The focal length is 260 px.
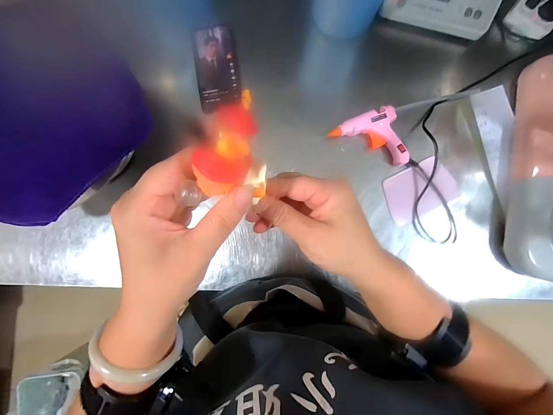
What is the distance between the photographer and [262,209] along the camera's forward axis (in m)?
0.20

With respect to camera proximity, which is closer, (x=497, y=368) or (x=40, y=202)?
(x=497, y=368)

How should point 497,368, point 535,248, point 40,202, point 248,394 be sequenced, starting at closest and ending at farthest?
1. point 248,394
2. point 497,368
3. point 40,202
4. point 535,248

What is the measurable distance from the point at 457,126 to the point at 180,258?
1.757ft

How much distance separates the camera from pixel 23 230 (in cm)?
47.3

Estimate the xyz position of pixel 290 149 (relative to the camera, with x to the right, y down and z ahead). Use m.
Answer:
(0.025, -0.103, 0.471)

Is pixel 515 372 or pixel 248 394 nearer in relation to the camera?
pixel 248 394

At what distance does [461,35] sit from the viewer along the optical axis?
48.0 cm

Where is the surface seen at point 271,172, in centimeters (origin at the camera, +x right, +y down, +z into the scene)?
(-0.8, -6.0, 45.9)

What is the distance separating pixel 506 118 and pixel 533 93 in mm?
49

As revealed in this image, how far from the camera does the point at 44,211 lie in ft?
1.14

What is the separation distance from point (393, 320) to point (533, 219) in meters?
0.39

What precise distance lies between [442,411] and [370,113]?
417 millimetres

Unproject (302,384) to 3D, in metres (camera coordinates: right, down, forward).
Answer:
(0.020, 0.136, 0.203)

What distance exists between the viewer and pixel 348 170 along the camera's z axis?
47.7 cm

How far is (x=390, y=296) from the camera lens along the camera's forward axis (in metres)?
0.21

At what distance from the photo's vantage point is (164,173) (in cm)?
16.2

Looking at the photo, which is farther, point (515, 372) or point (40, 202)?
point (40, 202)

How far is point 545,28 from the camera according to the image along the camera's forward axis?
466 mm

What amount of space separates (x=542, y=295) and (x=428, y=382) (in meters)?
0.45

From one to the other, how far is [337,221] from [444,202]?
0.37 m

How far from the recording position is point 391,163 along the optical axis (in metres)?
0.47

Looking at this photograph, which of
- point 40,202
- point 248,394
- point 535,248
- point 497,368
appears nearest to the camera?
point 248,394
